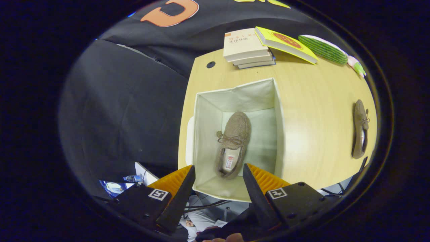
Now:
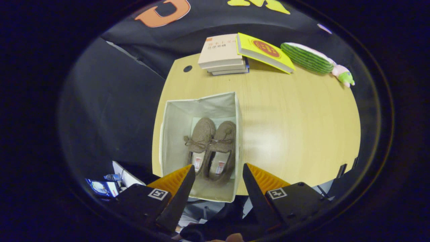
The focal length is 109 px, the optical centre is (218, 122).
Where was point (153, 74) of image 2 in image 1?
[174, 74]
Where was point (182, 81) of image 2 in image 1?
[207, 77]
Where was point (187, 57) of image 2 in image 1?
[208, 54]
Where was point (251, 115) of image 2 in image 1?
[286, 107]
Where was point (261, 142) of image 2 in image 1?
[298, 135]
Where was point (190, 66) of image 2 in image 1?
[213, 62]
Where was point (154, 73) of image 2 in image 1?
[175, 73]
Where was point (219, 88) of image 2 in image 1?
[249, 81]
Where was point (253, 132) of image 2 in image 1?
[290, 126]
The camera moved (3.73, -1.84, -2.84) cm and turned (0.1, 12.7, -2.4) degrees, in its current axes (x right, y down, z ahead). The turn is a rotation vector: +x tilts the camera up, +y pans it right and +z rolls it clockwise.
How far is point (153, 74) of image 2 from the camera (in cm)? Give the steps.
Same point in image 1: (174, 74)
Lens distortion: too large to triangulate
Estimated depth ≈ 73.1 cm
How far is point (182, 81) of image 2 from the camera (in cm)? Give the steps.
Same point in image 1: (207, 77)
Lens distortion: too large to triangulate
Estimated depth ≈ 51.1 cm
